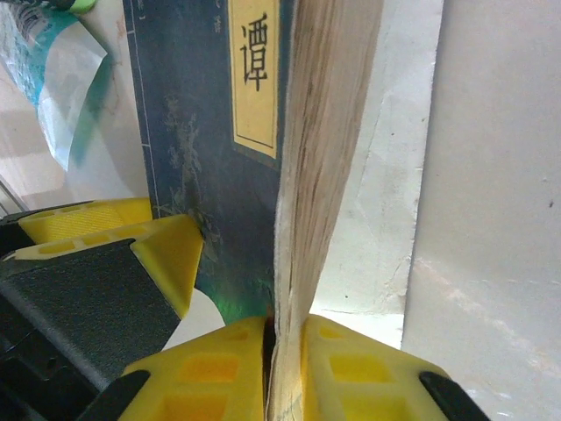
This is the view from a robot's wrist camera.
From where the picture was taken, the spot at pixel [25, 133] is about 0.261 metres away.
The depth of the spot at pixel [306, 207] is 0.080 metres.
The camera sees the spot at pixel [426, 159] at a depth of 0.103 metres.
Seen from the camera, of the spot at pixel [458, 401] and the spot at pixel [81, 241] the further one is the spot at pixel [81, 241].
